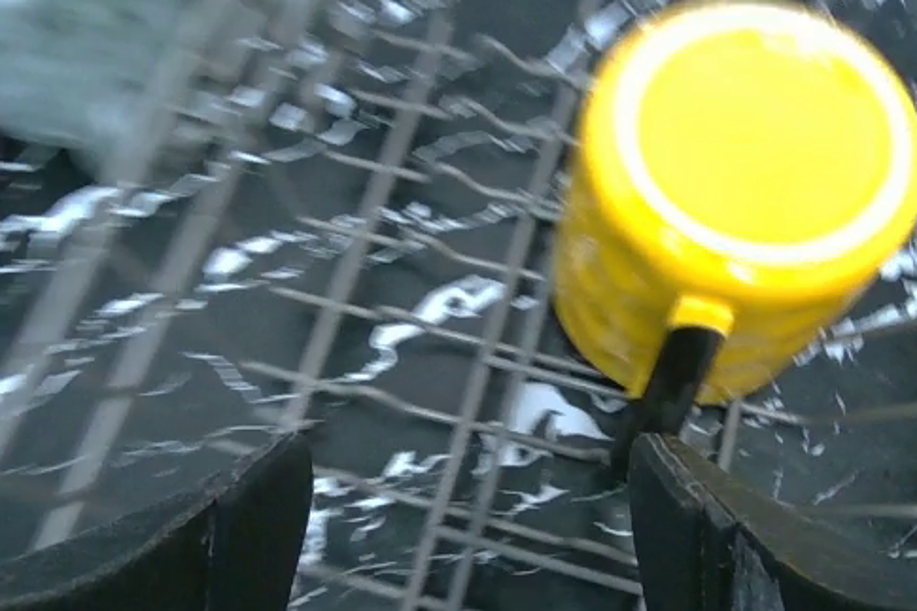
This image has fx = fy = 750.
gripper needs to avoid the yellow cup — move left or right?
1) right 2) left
2) left
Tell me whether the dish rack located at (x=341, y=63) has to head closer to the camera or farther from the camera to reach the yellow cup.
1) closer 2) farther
1) closer
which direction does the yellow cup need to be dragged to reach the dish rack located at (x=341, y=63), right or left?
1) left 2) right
1) left
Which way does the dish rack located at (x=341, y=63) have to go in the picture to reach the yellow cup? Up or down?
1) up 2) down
2) down
